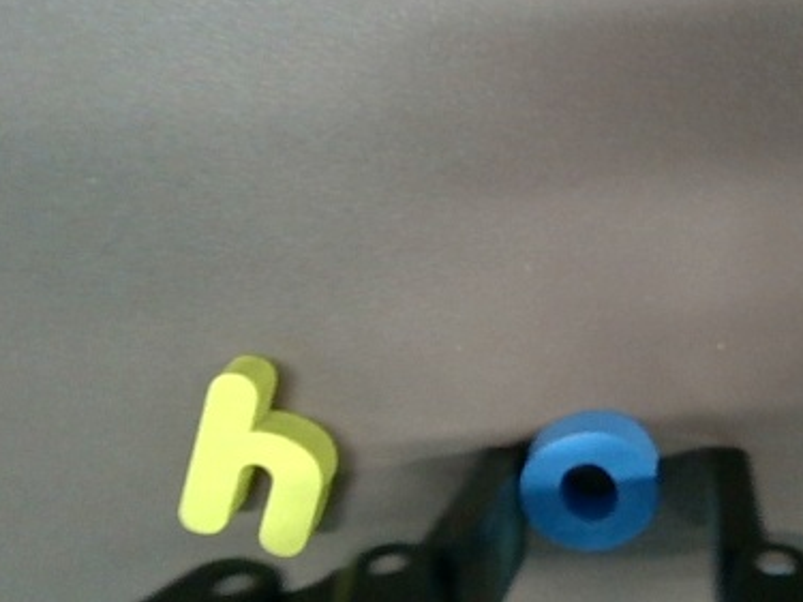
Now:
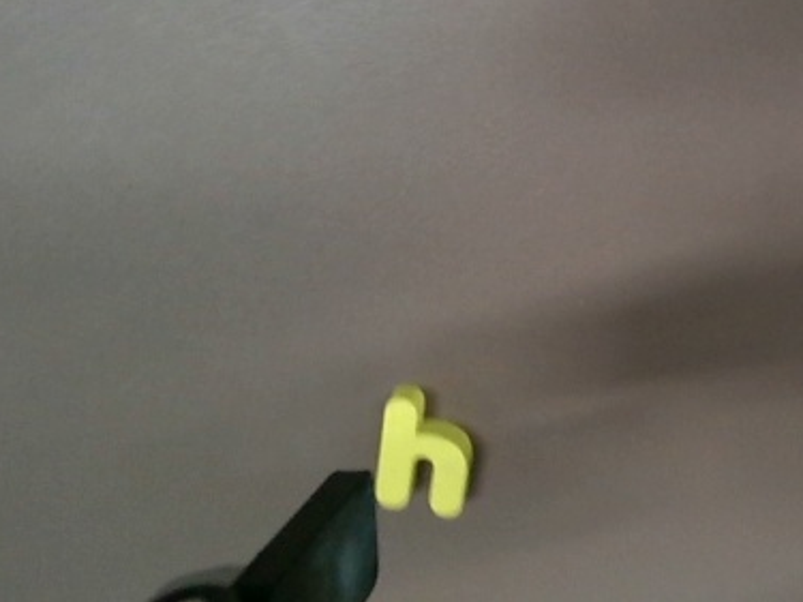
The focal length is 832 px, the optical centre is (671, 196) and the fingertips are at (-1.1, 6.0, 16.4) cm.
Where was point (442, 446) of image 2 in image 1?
[290, 452]
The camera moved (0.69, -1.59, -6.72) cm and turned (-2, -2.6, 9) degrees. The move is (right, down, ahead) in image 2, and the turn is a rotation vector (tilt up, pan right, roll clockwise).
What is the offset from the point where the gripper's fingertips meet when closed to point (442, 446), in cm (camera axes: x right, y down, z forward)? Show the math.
Match in image 1: (290, 452)
Lens distortion: small
Without the rotation = (290, 452) rotated by (2, 2.6, -9) degrees = (379, 468)
Disparity in x = 379 - 442 = -63 px
Pixels from centre = 379 - 671 = -292 px
Depth = (focal length * move right - pixels from centre * move ahead) / disparity = (832 * 0.69 - (-292) * (-6.72)) / (-63) = (574.08 - 1962.24) / (-63) = -1388.16 / (-63) = 22.0 cm
Right of the camera = (x - centre x) * depth / focal length = (442 - 671) * 22.0 / 832 = -6.1 cm
Down from the camera = (y - centre y) * depth / focal length = (446 - 196) * 22.0 / 832 = 6.6 cm
From the fingertips = (right, down, depth) - fingertips = (-6.1, 6.6, 22.0) - (-1.1, 6.0, 16.4) = (-5.0, 0.6, 5.6) cm
Between the fingers? no
